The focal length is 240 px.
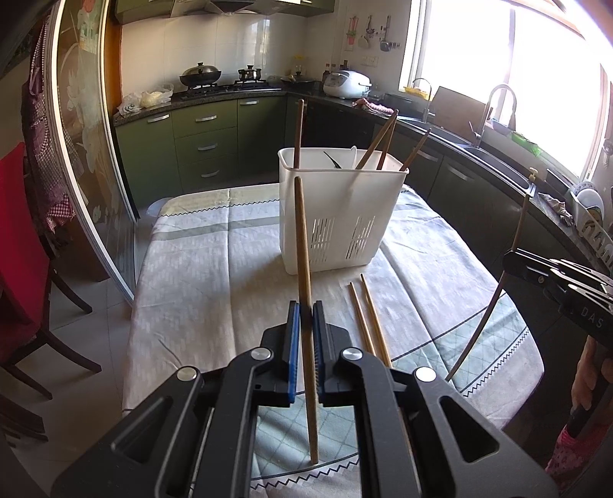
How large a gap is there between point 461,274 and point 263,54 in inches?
91.50

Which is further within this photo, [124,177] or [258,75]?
[258,75]

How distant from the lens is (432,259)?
0.372 metres

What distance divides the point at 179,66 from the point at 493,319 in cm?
231.3

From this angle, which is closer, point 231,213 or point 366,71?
point 231,213

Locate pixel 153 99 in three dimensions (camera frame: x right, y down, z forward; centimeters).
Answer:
(-106.2, -107.2, 114.7)

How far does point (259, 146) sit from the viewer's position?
1708 mm

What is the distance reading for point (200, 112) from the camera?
1269mm

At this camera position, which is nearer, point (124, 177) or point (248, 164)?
point (124, 177)

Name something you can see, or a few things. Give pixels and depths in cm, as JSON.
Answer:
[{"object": "white utensil basket", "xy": [341, 215], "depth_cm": 26.3}, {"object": "dark utensil", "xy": [334, 162], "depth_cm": 27.1}, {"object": "table", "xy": [199, 276], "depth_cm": 30.7}, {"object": "light wooden chopstick", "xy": [305, 291], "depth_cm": 13.3}]

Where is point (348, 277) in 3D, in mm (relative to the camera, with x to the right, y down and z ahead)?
(62, 38, 328)

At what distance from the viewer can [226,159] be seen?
162.9cm

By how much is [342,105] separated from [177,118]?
1.048 meters

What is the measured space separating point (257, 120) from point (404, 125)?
43.91 inches

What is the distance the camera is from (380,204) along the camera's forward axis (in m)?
0.264

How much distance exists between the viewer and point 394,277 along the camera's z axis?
336 mm

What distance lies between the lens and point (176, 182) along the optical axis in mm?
1511

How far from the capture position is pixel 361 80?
126.8 cm
